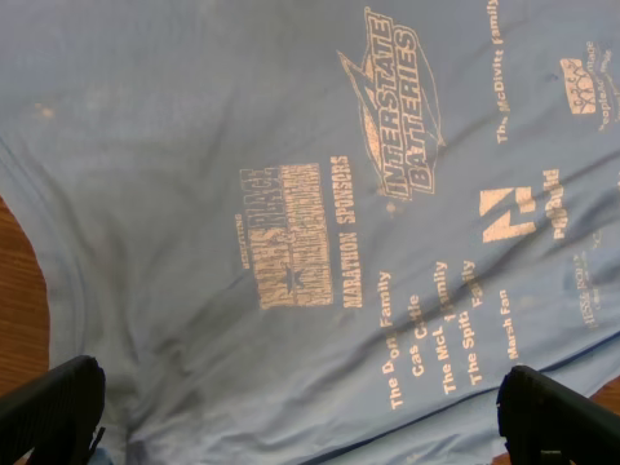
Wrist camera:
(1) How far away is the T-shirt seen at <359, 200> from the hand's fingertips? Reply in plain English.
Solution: I estimate 7.2 inches.
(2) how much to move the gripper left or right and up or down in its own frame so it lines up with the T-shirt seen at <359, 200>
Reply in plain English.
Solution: You'd move 1.4 inches to the right and 1.0 inches down.
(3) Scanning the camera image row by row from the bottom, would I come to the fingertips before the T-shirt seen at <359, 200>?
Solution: Yes.
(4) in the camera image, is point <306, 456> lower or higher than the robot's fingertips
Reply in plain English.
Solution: In the camera image, point <306, 456> appears lower than the robot's fingertips.
